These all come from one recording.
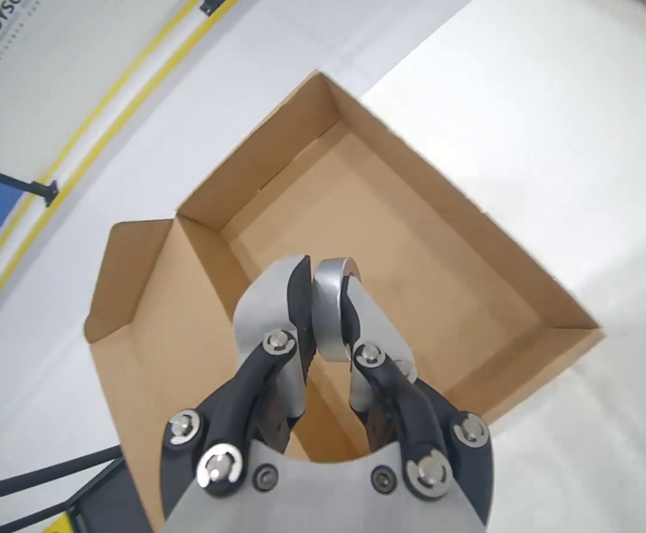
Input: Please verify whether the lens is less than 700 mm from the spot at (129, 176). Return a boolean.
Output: false
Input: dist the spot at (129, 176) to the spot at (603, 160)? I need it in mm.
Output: 1652 mm
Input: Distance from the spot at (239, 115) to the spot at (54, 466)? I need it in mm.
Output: 1279 mm
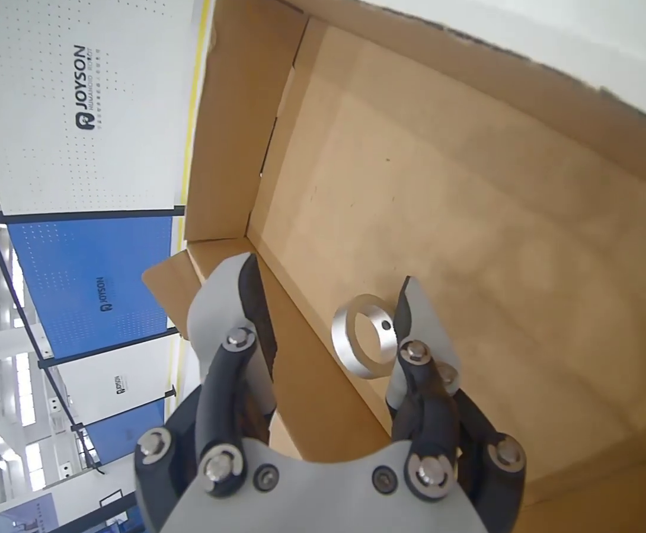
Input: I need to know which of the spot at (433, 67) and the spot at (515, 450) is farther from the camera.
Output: the spot at (433, 67)
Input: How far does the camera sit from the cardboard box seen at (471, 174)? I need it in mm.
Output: 138 mm
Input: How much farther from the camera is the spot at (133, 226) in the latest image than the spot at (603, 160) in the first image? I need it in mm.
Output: 1468 mm
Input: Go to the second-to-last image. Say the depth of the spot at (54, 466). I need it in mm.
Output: 410 mm
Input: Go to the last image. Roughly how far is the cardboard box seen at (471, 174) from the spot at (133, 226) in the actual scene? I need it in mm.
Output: 2017 mm
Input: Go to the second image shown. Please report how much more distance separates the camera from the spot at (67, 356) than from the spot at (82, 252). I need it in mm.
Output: 410 mm
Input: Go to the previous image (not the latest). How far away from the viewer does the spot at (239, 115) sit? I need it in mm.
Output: 1222 mm
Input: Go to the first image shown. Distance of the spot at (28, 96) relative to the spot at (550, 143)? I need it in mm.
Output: 1883 mm
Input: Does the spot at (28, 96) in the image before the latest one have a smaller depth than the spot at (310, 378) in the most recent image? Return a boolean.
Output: false
